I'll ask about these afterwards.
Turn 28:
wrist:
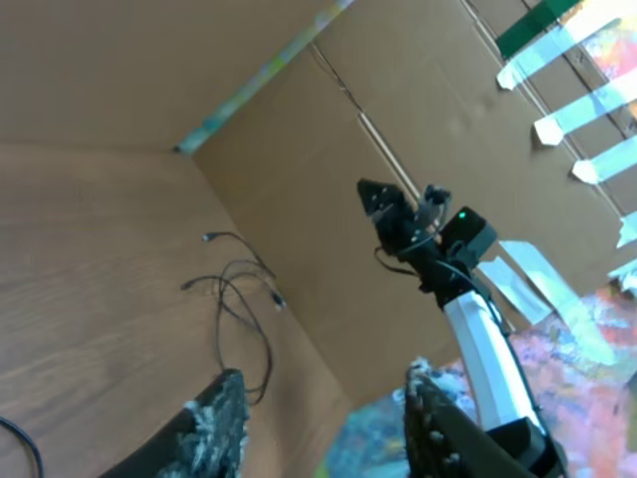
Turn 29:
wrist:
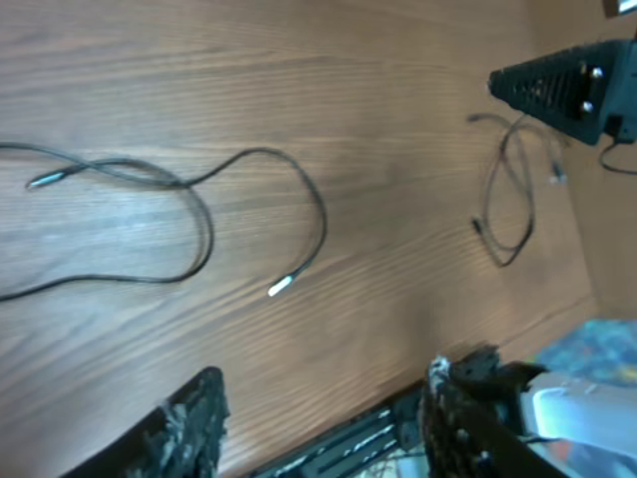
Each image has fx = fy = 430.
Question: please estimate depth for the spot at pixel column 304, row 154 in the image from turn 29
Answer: Approx. 22.7 in

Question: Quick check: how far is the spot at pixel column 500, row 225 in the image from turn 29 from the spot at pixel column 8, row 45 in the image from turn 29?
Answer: Approx. 29.6 in

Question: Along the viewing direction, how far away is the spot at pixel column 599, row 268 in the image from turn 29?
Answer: Approx. 36.7 in

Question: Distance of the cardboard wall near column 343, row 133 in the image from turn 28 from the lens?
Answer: Approx. 40.2 in

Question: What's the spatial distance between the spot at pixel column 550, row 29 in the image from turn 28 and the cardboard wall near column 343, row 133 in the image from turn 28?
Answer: Approx. 18.6 in

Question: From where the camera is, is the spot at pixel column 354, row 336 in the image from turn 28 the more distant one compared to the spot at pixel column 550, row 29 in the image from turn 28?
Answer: Yes

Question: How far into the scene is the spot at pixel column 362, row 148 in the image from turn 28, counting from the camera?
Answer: Approx. 39.7 in

